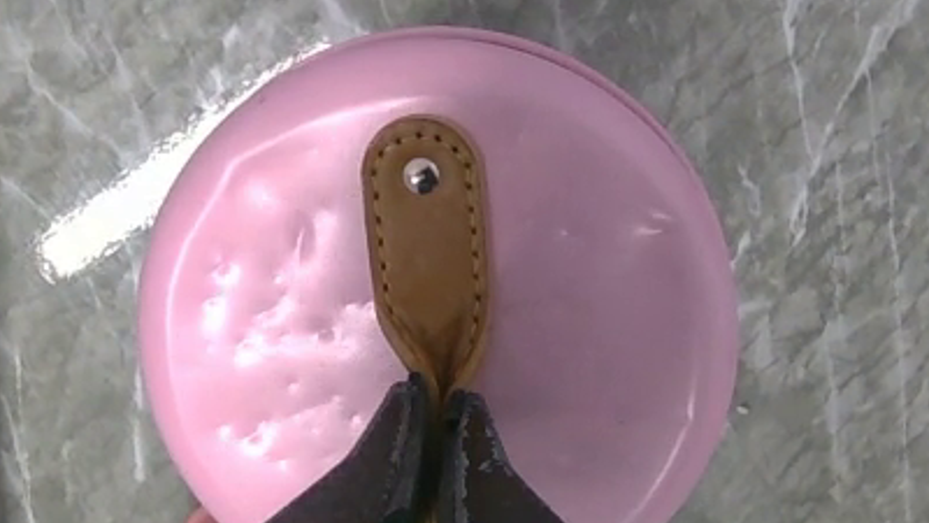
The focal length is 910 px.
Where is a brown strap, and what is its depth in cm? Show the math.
Position in the image: (421, 166)
Opposite edges: (371, 260), (485, 254)
Size in the image = √((485 − 371)² + (260 − 254)²) = 114 px
Actual size ≈ 1.8 cm
Distance from the camera = focal length × actual size / size in the image = 910 × 1.8 / 114 = 14.4 cm
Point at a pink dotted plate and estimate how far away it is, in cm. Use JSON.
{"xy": [270, 363], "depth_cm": 15.0}
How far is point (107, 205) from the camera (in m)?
0.312
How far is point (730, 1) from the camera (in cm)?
31.0
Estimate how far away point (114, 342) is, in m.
0.325
